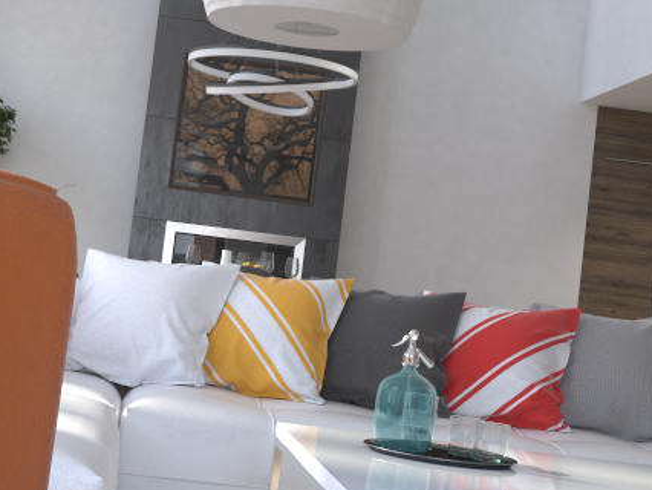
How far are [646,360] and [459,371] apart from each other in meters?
0.64

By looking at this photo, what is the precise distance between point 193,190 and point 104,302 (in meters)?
5.40

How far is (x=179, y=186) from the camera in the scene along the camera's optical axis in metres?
9.66

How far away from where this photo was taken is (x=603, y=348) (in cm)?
457

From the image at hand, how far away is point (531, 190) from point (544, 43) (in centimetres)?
113

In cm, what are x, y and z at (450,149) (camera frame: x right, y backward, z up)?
(94, -1029, 72)

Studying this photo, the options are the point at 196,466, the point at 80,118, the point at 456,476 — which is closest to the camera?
the point at 456,476

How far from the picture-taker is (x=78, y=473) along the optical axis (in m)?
2.30

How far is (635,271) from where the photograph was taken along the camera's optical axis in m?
10.5

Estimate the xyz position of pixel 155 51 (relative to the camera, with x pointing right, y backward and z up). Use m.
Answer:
(-1.23, -9.68, 1.40)

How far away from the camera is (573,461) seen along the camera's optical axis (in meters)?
3.25

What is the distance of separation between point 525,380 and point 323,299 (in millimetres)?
690

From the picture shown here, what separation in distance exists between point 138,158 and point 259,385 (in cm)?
593

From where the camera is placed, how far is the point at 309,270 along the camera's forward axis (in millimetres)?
9795

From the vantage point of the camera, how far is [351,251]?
400 inches

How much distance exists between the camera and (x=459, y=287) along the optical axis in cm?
1027

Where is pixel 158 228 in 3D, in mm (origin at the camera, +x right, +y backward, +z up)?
(-1199, -9652, 115)

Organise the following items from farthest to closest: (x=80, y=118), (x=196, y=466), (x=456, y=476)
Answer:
1. (x=80, y=118)
2. (x=196, y=466)
3. (x=456, y=476)

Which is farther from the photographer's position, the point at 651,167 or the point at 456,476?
the point at 651,167

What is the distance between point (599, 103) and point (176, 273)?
260 inches

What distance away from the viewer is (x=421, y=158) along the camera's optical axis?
1026cm

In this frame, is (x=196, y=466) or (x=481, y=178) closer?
(x=196, y=466)
